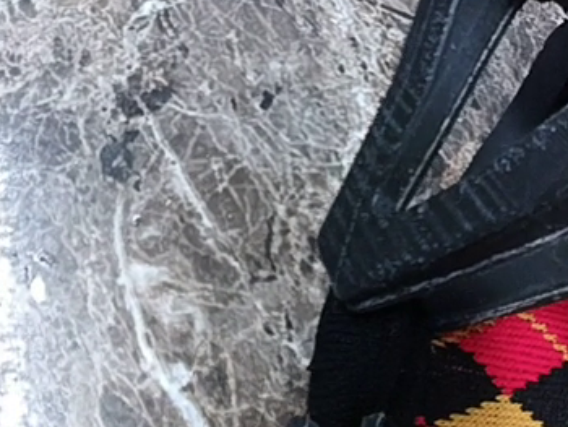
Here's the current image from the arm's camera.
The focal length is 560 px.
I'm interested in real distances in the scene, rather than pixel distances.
pixel (x=23, y=408)–pixel (x=294, y=86) distance	9cm.
pixel (x=242, y=213) to pixel (x=180, y=31) straight line	5cm.
depth to pixel (x=242, y=213)	12cm.
pixel (x=180, y=31) observed depth	13cm.
camera-to-pixel (x=294, y=86) distance	13cm.
pixel (x=215, y=28) depth (from camera)	14cm.
pixel (x=215, y=148) distance from lens	12cm.
